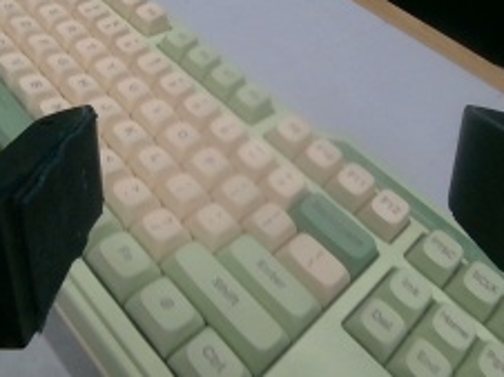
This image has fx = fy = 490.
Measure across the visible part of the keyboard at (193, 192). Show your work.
Physical size ≈ 14.1 cm
Edge pixels: (80, 344), (269, 92)
Size in pixels = sqrt((269 - 80)^2 + (344 - 92)^2) = 315 px
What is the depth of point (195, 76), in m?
0.26
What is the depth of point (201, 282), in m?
0.17
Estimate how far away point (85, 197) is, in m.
0.09
